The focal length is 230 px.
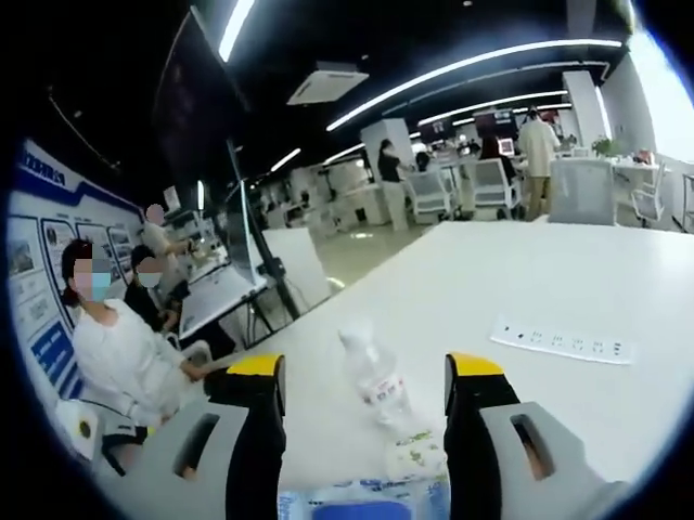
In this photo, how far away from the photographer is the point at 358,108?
4021 millimetres

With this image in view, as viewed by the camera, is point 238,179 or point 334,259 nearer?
point 238,179

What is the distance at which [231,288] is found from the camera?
0.548 m

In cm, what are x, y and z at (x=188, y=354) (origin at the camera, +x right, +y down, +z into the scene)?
(-80.0, 47.7, 76.2)

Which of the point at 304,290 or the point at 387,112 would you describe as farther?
the point at 387,112

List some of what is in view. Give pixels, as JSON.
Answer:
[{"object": "bench", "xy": [564, 293]}]

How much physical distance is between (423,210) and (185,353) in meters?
2.891

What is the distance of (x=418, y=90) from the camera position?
12.901ft

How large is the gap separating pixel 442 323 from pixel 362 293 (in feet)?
0.885

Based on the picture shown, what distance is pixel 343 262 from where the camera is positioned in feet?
10.384

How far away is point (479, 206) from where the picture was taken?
2.399 m

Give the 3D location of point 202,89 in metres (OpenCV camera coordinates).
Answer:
(-0.348, -0.360, 0.316)

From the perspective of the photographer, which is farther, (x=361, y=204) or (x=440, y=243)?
(x=361, y=204)

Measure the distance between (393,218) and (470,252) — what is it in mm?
3199

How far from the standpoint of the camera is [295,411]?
0.310 metres

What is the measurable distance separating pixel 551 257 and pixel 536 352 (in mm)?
345

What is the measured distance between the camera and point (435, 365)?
0.332 metres

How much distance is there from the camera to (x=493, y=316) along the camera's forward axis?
38.1 cm
